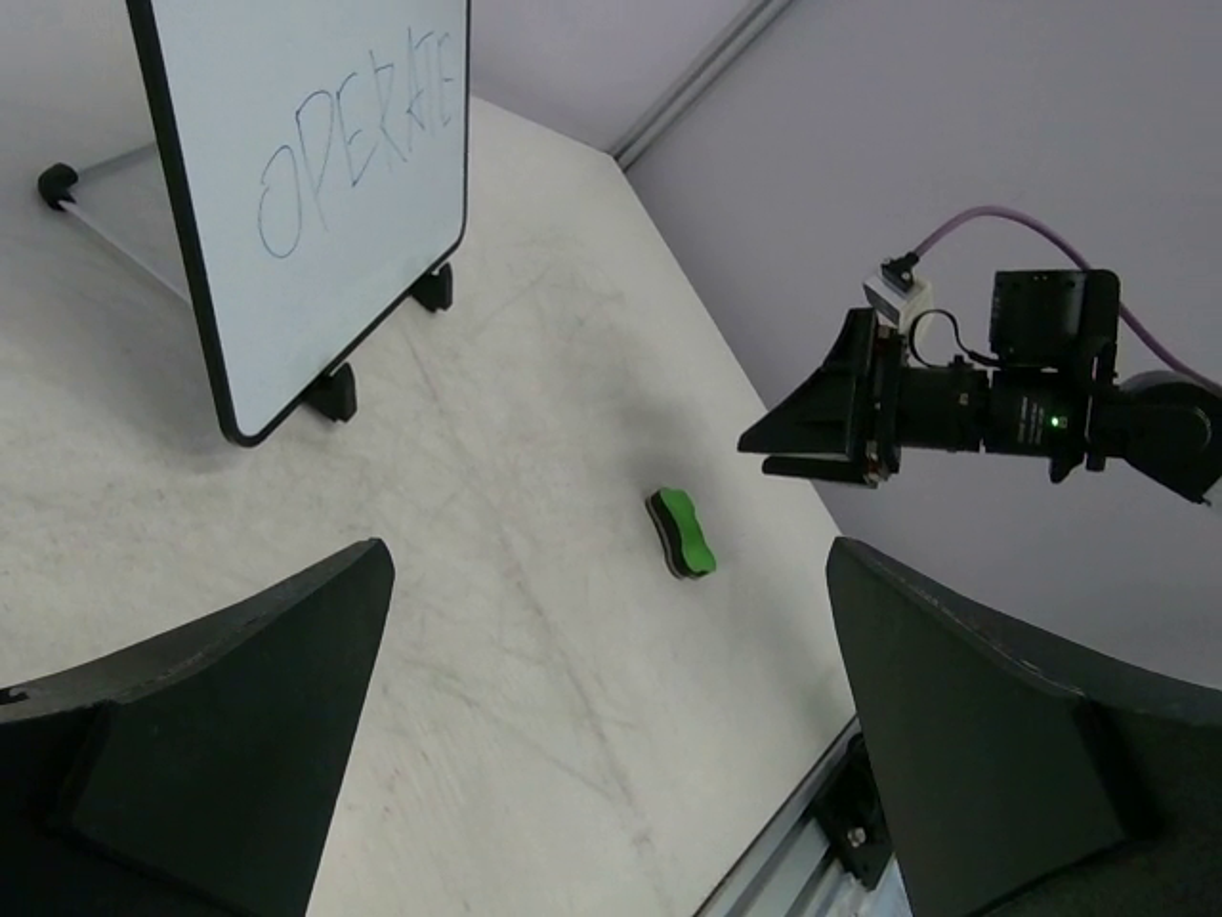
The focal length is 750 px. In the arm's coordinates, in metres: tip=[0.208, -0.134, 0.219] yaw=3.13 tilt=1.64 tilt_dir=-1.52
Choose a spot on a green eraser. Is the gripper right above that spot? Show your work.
Green eraser: pixel (690, 554)
Where the gripper would land: (199, 834)
Error right in the picture ≈ 0.264 m
Error up in the picture ≈ 0.256 m
Picture right, in the arm's axes = (cos(yaw), sin(yaw)) = (cos(3.13), sin(3.13)) = (-1.000, 0.012)
Picture up, in the arm's axes = (-sin(yaw), cos(yaw)) = (-0.012, -1.000)
Move = error right * picture right + error up * picture up = 0.264 * (-1.000, 0.012) + 0.256 * (-0.012, -1.000) = (-0.267, -0.253) m
New position = tip + move = (0.208, -0.134) + (-0.267, -0.253) = (-0.059, -0.387) m
Length of the move = sqrt((-0.267)^2 + (-0.253)^2) = 0.368 m
Lined up (within 0.02 m)? 0.368 >= 0.02, so no
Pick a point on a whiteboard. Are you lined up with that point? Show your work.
Whiteboard: pixel (312, 115)
Where the gripper would land: (199, 834)
Error right in the picture ≈ -0.093 m (measured in the arm's xy plane; from this camera angle, the point appears right of the landing spot)
Error up in the picture ≈ 0.247 m
Picture right, in the arm's axes = (cos(yaw), sin(yaw)) = (cos(3.13), sin(3.13)) = (-1.000, 0.012)
Picture up, in the arm's axes = (-sin(yaw), cos(yaw)) = (-0.012, -1.000)
Move = error right * picture right + error up * picture up = -0.093 * (-1.000, 0.012) + 0.247 * (-0.012, -1.000) = (0.090, -0.248) m
New position = tip + move = (0.208, -0.134) + (0.090, -0.248) = (0.298, -0.382) m
Length of the move = sqrt(0.090^2 + (-0.248)^2) = 0.264 m
Lined up (within 0.02 m)? 0.264 >= 0.02, so no
